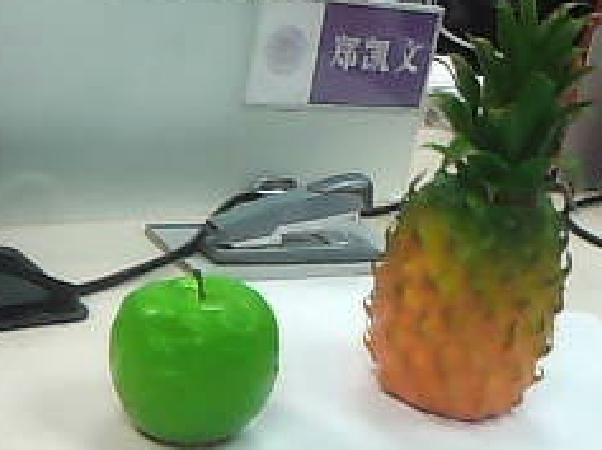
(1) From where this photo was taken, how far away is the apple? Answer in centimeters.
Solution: 50.6
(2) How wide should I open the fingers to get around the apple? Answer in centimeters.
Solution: 7.5
